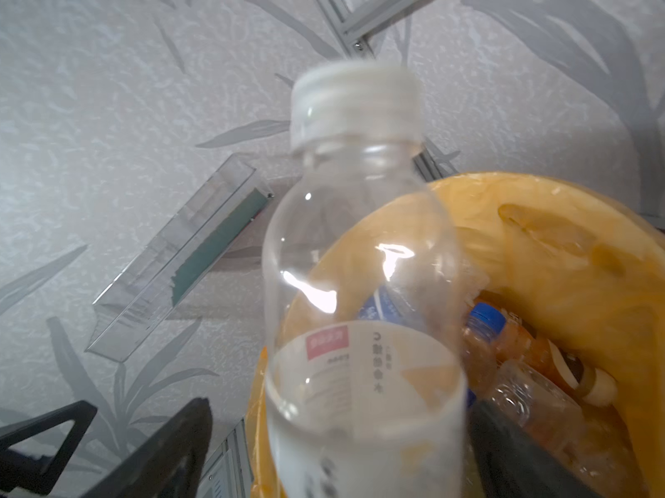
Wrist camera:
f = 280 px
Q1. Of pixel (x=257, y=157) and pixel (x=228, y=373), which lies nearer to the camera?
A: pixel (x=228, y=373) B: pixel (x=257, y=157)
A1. B

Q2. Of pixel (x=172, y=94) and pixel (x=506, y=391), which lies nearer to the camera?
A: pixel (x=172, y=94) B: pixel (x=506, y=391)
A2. B

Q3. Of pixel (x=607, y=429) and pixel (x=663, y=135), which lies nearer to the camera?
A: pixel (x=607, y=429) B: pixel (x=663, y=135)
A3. A

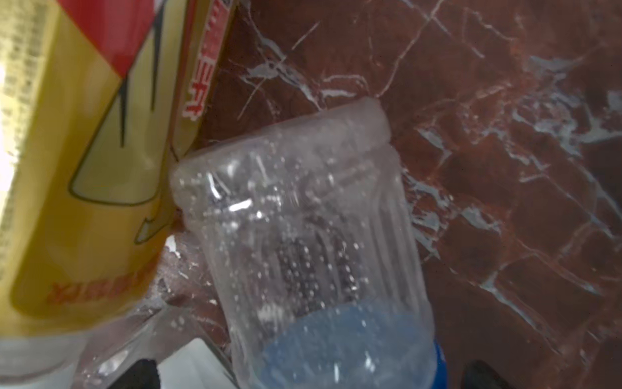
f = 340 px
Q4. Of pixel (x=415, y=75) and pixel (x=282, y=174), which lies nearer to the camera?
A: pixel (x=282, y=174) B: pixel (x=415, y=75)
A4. A

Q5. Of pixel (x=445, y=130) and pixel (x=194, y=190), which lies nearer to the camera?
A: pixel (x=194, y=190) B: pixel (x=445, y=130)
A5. A

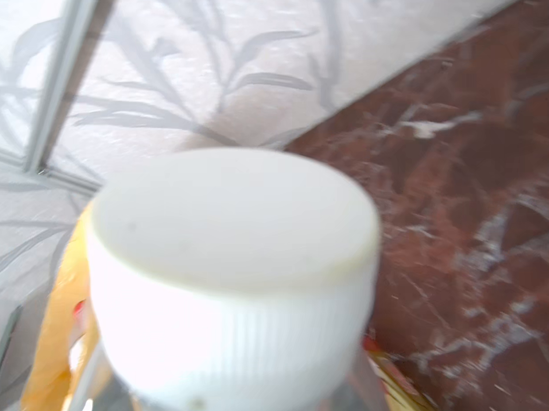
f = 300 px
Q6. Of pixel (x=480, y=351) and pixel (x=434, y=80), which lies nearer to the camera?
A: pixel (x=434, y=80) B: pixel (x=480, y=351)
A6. B

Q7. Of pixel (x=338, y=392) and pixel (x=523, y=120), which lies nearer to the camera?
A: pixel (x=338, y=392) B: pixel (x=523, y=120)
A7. A

